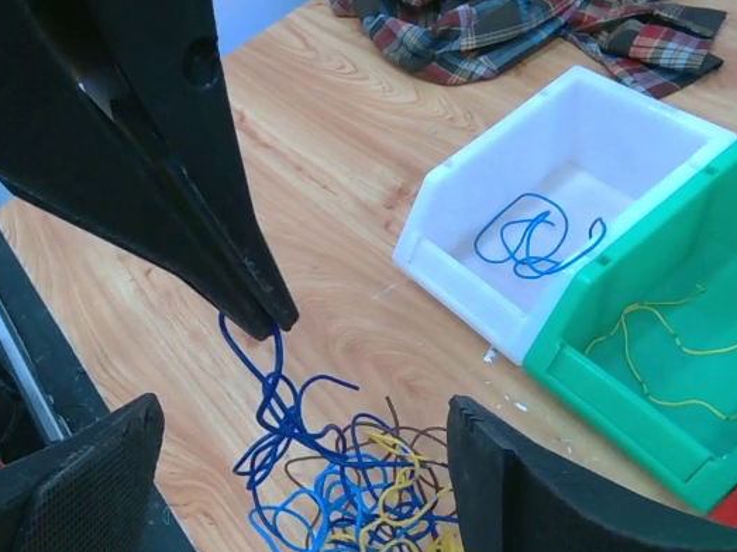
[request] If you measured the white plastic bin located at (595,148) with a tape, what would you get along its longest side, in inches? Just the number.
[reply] 7.3
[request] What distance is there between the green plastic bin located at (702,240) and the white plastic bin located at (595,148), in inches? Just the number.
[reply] 4.0
